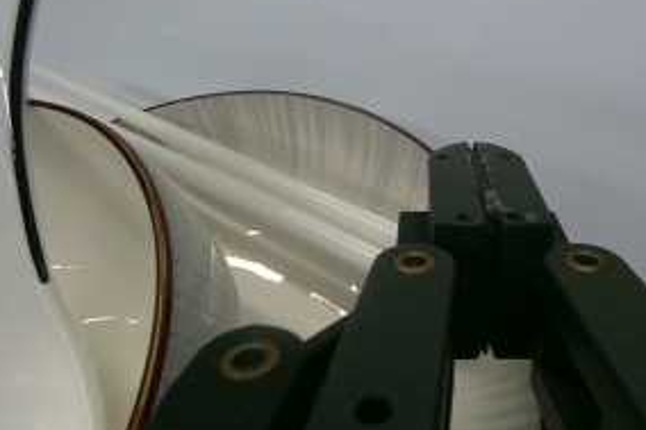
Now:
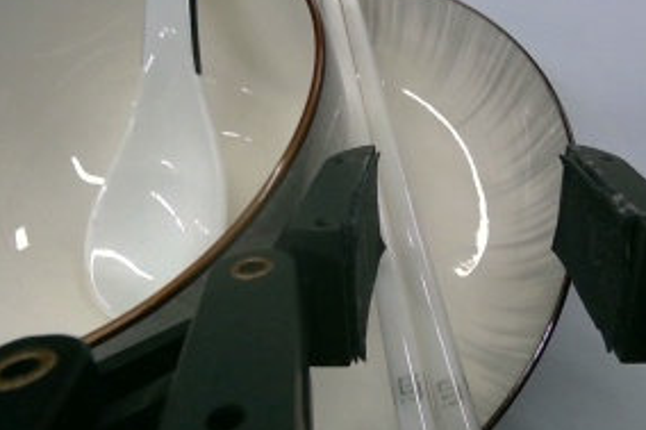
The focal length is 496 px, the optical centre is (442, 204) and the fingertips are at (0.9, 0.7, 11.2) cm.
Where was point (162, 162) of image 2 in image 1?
[11, 378]
